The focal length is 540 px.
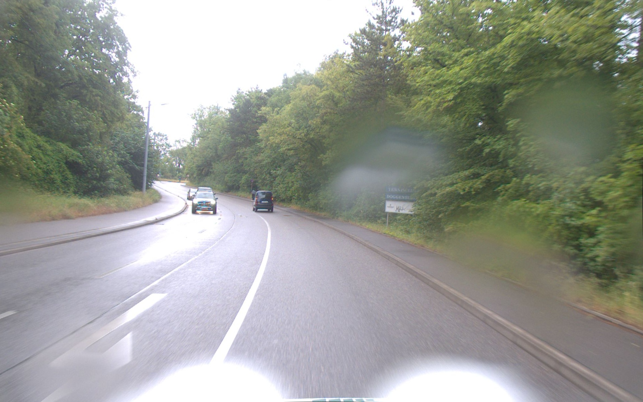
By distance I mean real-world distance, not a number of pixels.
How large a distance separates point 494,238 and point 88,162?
87.2ft

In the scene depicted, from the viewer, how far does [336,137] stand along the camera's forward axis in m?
33.6

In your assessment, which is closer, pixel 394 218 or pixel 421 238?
pixel 421 238

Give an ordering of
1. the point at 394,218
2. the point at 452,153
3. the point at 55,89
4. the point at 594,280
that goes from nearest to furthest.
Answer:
1. the point at 594,280
2. the point at 452,153
3. the point at 394,218
4. the point at 55,89

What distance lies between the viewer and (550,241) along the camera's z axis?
1069 centimetres

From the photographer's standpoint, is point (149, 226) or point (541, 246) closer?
point (541, 246)

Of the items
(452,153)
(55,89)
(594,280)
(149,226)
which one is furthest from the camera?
(55,89)

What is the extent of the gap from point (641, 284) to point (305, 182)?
44.6 metres

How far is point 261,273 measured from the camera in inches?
436

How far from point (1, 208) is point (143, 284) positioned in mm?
15526

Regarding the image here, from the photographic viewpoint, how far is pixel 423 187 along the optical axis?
19604 millimetres

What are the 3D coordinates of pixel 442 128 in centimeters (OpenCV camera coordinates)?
(415, -236, 1932)

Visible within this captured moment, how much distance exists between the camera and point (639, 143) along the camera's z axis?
11077mm

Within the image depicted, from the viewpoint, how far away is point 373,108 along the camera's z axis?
32.8 meters

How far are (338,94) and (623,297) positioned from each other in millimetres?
31056

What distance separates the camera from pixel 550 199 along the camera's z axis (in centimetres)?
1155

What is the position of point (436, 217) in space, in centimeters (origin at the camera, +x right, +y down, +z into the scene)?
(364, 62, 1803)

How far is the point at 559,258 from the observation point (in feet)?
33.2

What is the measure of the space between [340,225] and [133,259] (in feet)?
55.1

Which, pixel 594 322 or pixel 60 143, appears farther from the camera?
pixel 60 143

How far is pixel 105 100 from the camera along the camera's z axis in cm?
4365

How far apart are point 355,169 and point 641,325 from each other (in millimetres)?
27696

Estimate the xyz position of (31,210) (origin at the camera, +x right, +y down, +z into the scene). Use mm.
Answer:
(-11325, 463, 20731)
